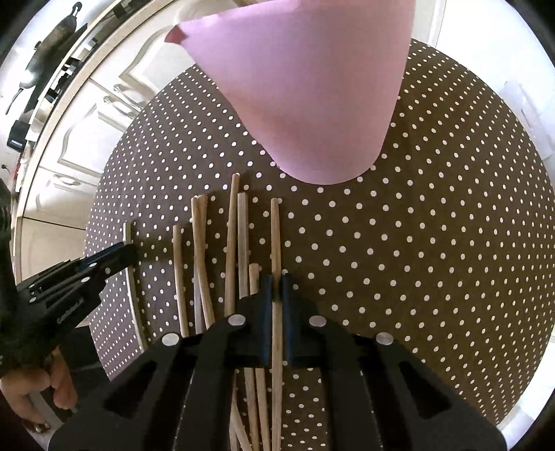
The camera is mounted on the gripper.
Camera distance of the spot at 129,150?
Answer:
7.5 in.
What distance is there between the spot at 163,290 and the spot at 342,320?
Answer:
5.2 in.
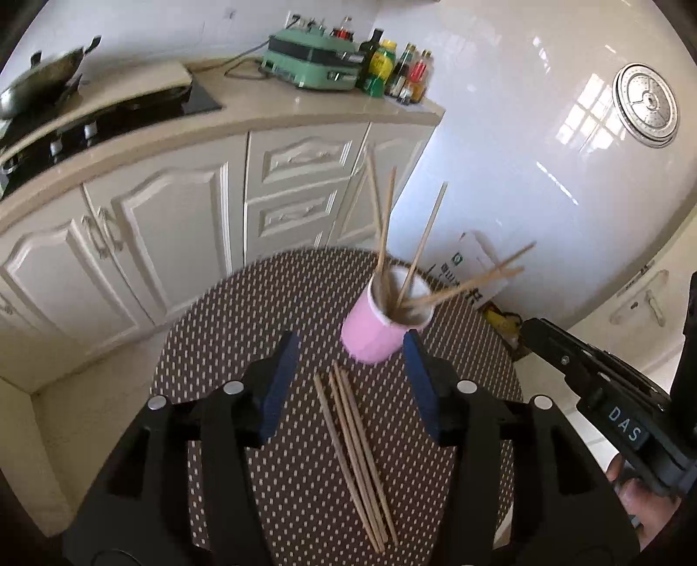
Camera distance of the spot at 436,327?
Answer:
16.2 in.
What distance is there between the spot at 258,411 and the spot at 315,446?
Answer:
9.5 in.
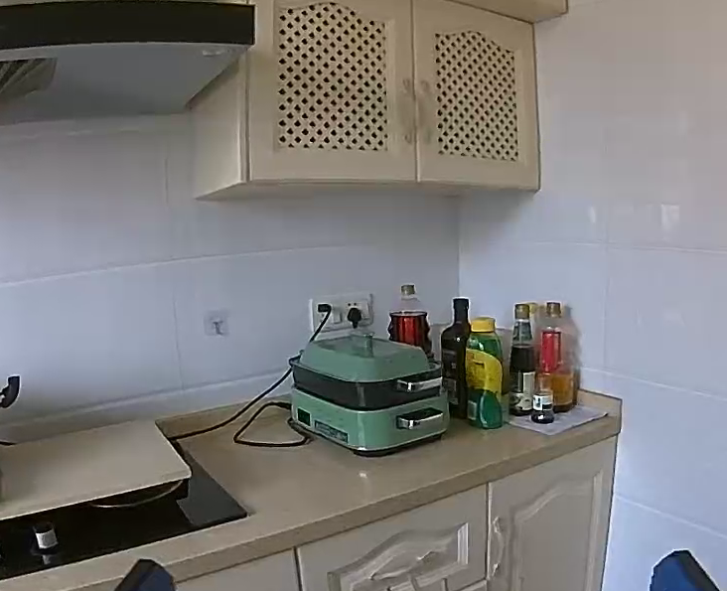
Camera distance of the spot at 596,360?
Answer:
53.1 in.
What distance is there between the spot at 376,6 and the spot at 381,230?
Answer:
23.8 in.
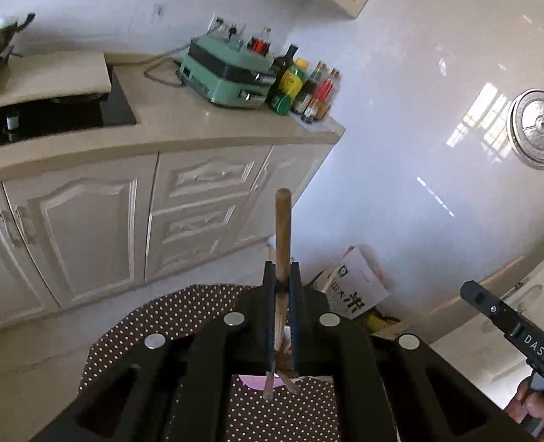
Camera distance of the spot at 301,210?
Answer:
52.8 in.
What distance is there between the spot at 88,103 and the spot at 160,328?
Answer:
22.3 in.
